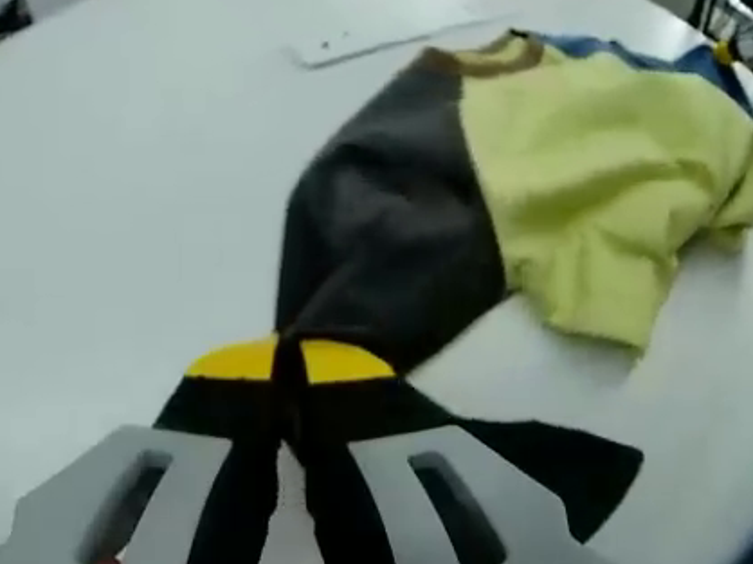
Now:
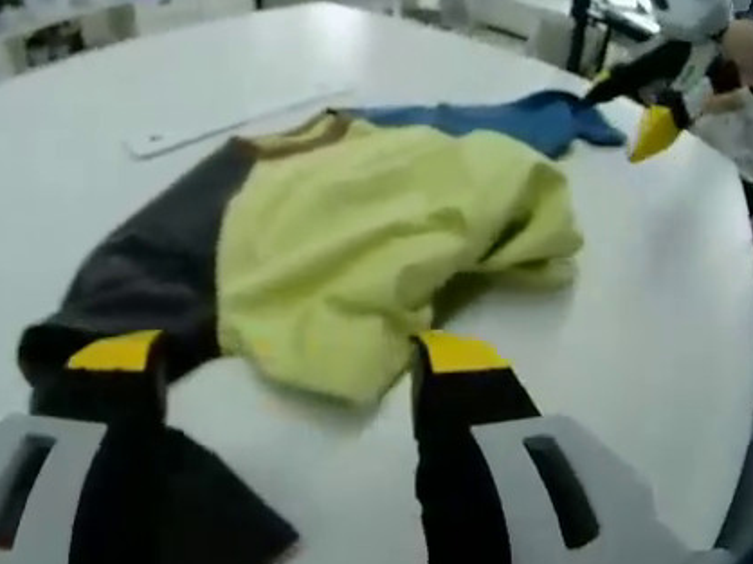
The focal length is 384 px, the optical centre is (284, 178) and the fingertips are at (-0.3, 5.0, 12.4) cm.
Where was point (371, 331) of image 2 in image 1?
[647, 275]
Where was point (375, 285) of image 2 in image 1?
[646, 226]
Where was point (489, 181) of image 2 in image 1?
[719, 135]
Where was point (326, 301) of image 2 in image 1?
[603, 235]
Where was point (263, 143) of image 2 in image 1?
[463, 58]
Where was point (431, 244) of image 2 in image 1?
[683, 191]
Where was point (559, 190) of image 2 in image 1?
out of view
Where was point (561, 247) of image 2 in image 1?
out of view
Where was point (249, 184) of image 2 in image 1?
[468, 100]
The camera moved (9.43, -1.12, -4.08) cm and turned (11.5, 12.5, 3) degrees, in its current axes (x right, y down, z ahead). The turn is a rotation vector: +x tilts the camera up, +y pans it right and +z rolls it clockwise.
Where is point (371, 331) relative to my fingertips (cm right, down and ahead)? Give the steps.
In image 1: (647, 275)
Lens distortion: too large to triangulate
Depth by eye ≈ 17.5 cm
Right of the camera ≈ 4.3 cm
Down from the camera ≈ 7.6 cm
From the fingertips = (right, down, depth) - fingertips = (4.3, 7.6, 17.5) - (-0.3, 5.0, 12.4) = (4.6, 2.6, 5.1) cm
Would closing now pinch that exact spot? no
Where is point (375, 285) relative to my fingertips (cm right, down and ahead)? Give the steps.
In image 1: (646, 226)
Lens distortion: too large to triangulate
Depth by eye ≈ 18.2 cm
Right of the camera ≈ 4.5 cm
Down from the camera ≈ 5.3 cm
From the fingertips = (right, down, depth) - fingertips = (4.5, 5.3, 18.2) - (-0.3, 5.0, 12.4) = (4.8, 0.3, 5.8) cm
Would closing now pinch that exact spot? no
